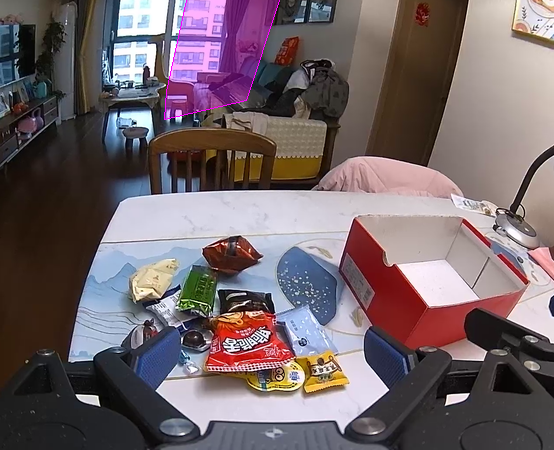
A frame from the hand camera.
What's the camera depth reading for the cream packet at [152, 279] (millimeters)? 412mm
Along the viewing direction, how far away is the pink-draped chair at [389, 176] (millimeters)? 1051mm
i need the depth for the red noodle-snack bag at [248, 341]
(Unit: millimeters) 363mm
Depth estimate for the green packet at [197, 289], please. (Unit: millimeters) 429mm
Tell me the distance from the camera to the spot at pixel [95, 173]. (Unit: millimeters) 2445mm
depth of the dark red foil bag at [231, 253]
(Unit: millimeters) 480mm
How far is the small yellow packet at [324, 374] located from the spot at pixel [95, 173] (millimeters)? 2699mm
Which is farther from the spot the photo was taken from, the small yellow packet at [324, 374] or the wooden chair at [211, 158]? the wooden chair
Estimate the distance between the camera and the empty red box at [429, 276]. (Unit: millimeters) 586mm
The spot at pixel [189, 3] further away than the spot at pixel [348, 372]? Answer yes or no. yes
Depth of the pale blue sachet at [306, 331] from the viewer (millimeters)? 414mm
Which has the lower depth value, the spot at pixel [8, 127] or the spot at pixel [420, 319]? the spot at pixel [420, 319]
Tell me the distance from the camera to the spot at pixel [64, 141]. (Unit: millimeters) 3048mm
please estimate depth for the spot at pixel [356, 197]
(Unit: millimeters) 847mm
